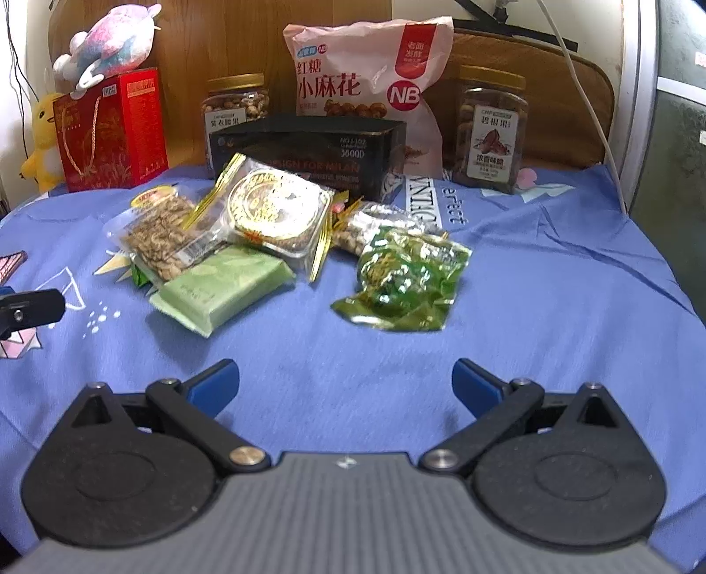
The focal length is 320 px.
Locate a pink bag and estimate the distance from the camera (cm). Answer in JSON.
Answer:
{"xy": [369, 88], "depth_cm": 37.2}

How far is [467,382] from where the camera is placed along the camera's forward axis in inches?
4.42

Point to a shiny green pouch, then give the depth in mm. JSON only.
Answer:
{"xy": [404, 278], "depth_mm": 210}

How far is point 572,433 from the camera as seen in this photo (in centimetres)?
5.3

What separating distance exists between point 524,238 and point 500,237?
0.100 feet

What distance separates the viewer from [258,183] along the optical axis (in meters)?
0.248

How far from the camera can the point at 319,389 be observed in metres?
0.162

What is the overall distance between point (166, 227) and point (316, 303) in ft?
0.471

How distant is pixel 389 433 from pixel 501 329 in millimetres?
102

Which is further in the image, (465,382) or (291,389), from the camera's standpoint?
(291,389)

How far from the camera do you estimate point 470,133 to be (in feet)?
1.200

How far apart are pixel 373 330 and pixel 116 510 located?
0.169 meters

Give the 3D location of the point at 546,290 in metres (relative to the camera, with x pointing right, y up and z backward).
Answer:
(0.157, -0.008, -0.218)

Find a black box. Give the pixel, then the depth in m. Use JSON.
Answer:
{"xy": [309, 155], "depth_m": 0.287}

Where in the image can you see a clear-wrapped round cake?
(276, 212)

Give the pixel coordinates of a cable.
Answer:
(585, 98)

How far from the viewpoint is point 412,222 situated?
0.253 m

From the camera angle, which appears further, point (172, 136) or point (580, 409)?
point (172, 136)

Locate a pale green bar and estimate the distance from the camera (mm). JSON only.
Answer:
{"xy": [225, 287], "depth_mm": 192}

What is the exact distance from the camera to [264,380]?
166 millimetres

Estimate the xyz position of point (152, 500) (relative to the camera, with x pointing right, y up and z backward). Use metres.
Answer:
(-0.031, -0.036, -0.038)

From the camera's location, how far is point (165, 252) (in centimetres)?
22.4

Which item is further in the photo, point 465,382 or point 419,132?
point 419,132
